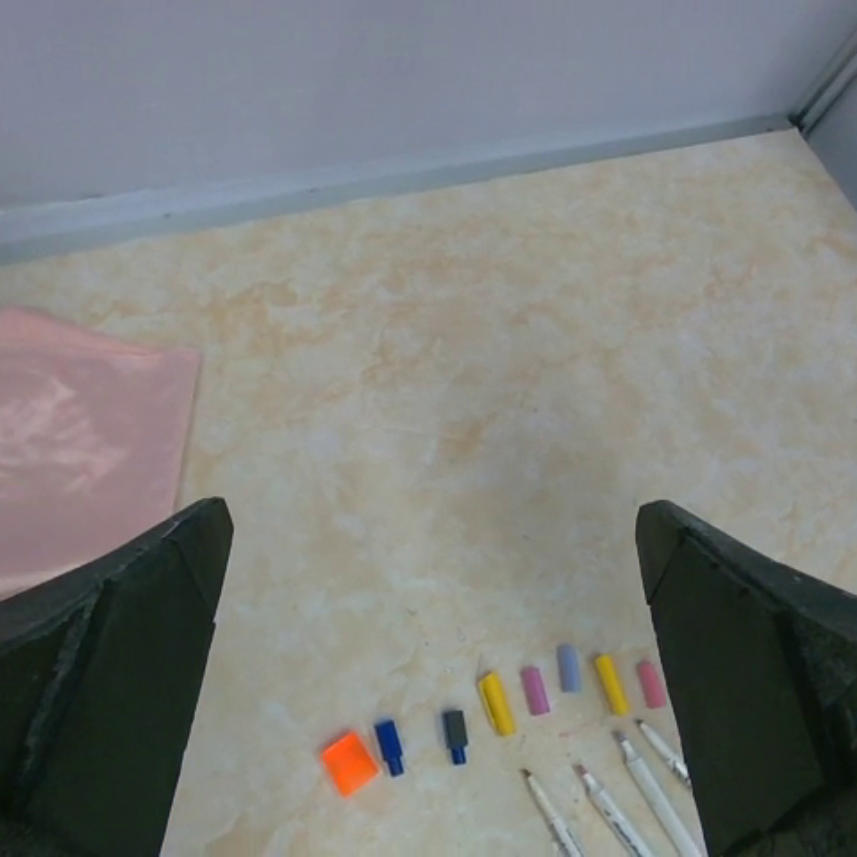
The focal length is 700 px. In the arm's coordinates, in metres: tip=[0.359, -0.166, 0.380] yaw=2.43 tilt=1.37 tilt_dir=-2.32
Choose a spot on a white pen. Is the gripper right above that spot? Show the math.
White pen: pixel (634, 763)
Spot straight below the gripper: (354, 712)
Gap right in the picture ≈ 0.192 m
Gap up in the picture ≈ -0.028 m
Picture right, in the arm's axes = (cos(yaw), sin(yaw)) = (cos(2.43), sin(2.43)) = (-0.757, 0.653)
Picture up, in the arm's axes = (-sin(yaw), cos(yaw)) = (-0.653, -0.757)
Move = gap right × picture right + gap up × picture up = 0.192 × (-0.757, 0.653) + (-0.028) × (-0.653, -0.757) = (-0.127, 0.147) m
Goal = tip + move = (0.359, -0.166) + (-0.127, 0.147) = (0.232, -0.019) m
Length of the move = √((-0.127)² + 0.147²) = 0.194 m
Lined up (within 0.02 m)? 0.194 ≥ 0.02, so no
